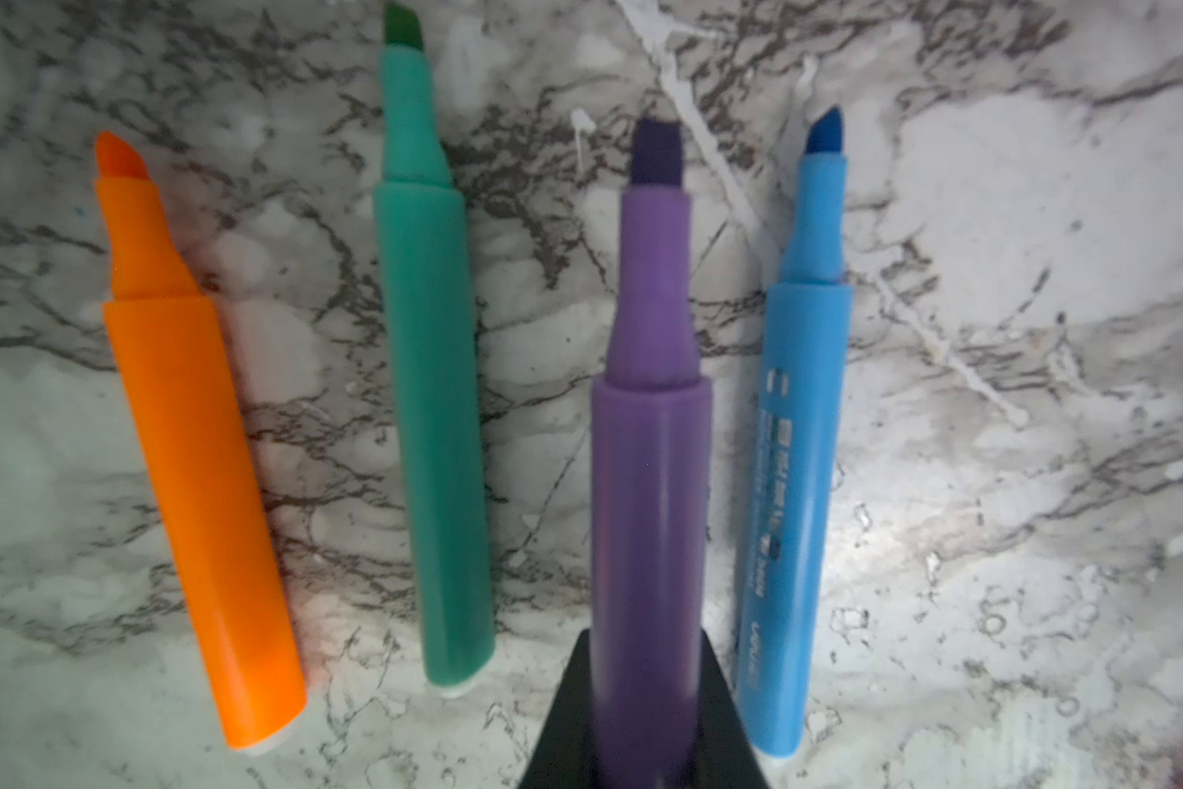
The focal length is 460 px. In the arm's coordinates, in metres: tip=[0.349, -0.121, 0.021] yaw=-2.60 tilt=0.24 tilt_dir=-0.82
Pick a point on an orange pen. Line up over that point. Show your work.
Orange pen: pixel (159, 316)
Spot straight below the gripper: (639, 606)
Gap right in the image ≈ -0.087 m
Gap up in the image ≈ 0.064 m
Image right, in the arm's axes = (cos(yaw), sin(yaw)) = (cos(-2.60), sin(-2.60)) = (-0.857, -0.516)
Image up, in the arm's axes = (-sin(yaw), cos(yaw)) = (0.516, -0.857)
Move = gap right × image right + gap up × image up = -0.087 × (-0.857, -0.516) + 0.064 × (0.516, -0.857) = (0.108, -0.010) m
New position = tip + move = (0.349, -0.121) + (0.108, -0.010) = (0.457, -0.131) m
Distance to move = √(0.108² + (-0.010)²) = 0.108 m
Lined up already (within 0.02 m)? 0.108 ≥ 0.02, so no
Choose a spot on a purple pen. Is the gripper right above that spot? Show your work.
Purple pen: pixel (645, 700)
Spot straight below the gripper: (639, 606)
Gap right in the image ≈ 0.003 m
Gap up in the image ≈ 0.023 m, after correcting for the viewing angle (in raw pixels, the point is below the landing spot)
Image right, in the arm's axes = (cos(yaw), sin(yaw)) = (cos(-2.60), sin(-2.60)) = (-0.857, -0.516)
Image up, in the arm's axes = (-sin(yaw), cos(yaw)) = (0.516, -0.857)
Move = gap right × image right + gap up × image up = 0.003 × (-0.857, -0.516) + 0.023 × (0.516, -0.857) = (0.009, -0.021) m
New position = tip + move = (0.349, -0.121) + (0.009, -0.021) = (0.358, -0.142) m
Distance to move = √(0.009² + (-0.021)²) = 0.023 m
Lined up (within 0.02 m)? 0.023 ≥ 0.02, so no
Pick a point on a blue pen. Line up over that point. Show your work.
Blue pen: pixel (809, 299)
Spot straight below the gripper: (639, 606)
Gap right in the image ≈ 0.030 m
Gap up in the image ≈ 0.067 m
Image right, in the arm's axes = (cos(yaw), sin(yaw)) = (cos(-2.60), sin(-2.60)) = (-0.857, -0.516)
Image up, in the arm's axes = (-sin(yaw), cos(yaw)) = (0.516, -0.857)
Move = gap right × image right + gap up × image up = 0.030 × (-0.857, -0.516) + 0.067 × (0.516, -0.857) = (0.009, -0.073) m
New position = tip + move = (0.349, -0.121) + (0.009, -0.073) = (0.358, -0.194) m
Distance to move = √(0.009² + (-0.073)²) = 0.074 m
Lined up already (within 0.02 m)? 0.074 ≥ 0.02, so no
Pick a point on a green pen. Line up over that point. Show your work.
Green pen: pixel (418, 202)
Spot straight below the gripper: (639, 606)
Gap right in the image ≈ -0.036 m
Gap up in the image ≈ 0.082 m
Image right, in the arm's axes = (cos(yaw), sin(yaw)) = (cos(-2.60), sin(-2.60)) = (-0.857, -0.516)
Image up, in the arm's axes = (-sin(yaw), cos(yaw)) = (0.516, -0.857)
Move = gap right × image right + gap up × image up = -0.036 × (-0.857, -0.516) + 0.082 × (0.516, -0.857) = (0.073, -0.052) m
New position = tip + move = (0.349, -0.121) + (0.073, -0.052) = (0.422, -0.173) m
Distance to move = √(0.073² + (-0.052)²) = 0.090 m
Lined up already (within 0.02 m)? 0.090 ≥ 0.02, so no
